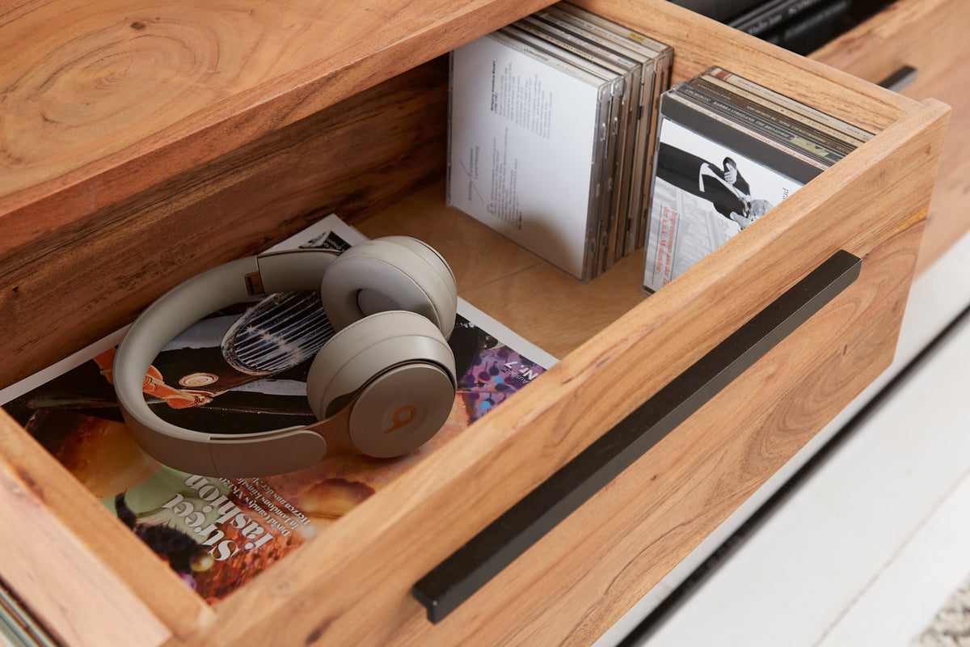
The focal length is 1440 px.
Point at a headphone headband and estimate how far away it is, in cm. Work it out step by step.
Pixel: (180, 319)
Edge pixels: (180, 467), (250, 256)
Size in the image = √((250 − 180)² + (467 − 256)²) = 222 px
Physical size ≈ 11.6 cm
Depth = focal length × physical size ÷ size in the image = 1440 × 11.6 ÷ 222 = 75.2 cm
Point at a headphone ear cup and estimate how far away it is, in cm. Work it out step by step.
Pixel: (386, 382)
Edge pixels: (306, 384), (454, 380)
Size in the image = √((454 − 306)² + (384 − 380)²) = 148 px
Physical size ≈ 7.0 cm
Depth = focal length × physical size ÷ size in the image = 1440 × 7.0 ÷ 148 = 68.1 cm
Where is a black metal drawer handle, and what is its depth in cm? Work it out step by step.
Pixel: (626, 441)
Edge pixels: (423, 604), (858, 259)
Size in the image = √((858 − 423)² + (604 − 259)²) = 555 px
Physical size ≈ 23.8 cm
Depth = focal length × physical size ÷ size in the image = 1440 × 23.8 ÷ 555 = 61.8 cm
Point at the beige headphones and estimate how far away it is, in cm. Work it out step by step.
Pixel: (343, 378)
Edge pixels: (121, 404), (453, 323)
Size in the image = √((453 − 121)² + (404 − 323)²) = 342 px
Physical size ≈ 16.6 cm
Depth = focal length × physical size ÷ size in the image = 1440 × 16.6 ÷ 342 = 69.9 cm
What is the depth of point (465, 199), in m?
0.92
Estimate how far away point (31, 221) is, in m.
0.62
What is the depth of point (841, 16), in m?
0.98
